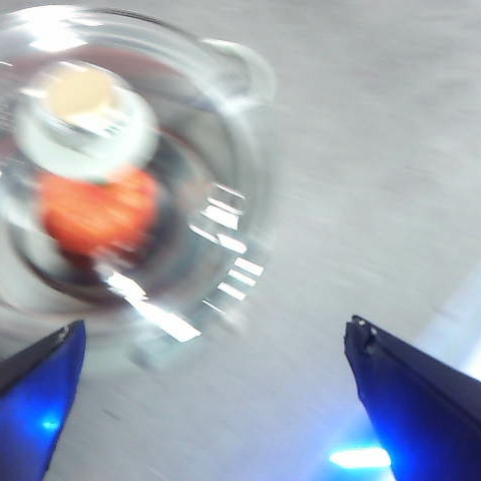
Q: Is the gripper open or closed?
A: The gripper is open.
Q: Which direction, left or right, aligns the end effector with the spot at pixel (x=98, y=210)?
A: Left, as far as I can tell.
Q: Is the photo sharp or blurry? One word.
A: Blurry
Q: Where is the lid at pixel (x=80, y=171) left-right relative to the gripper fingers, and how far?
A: Probably 7.8 cm to the left.
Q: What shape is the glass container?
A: Round, with a side handle
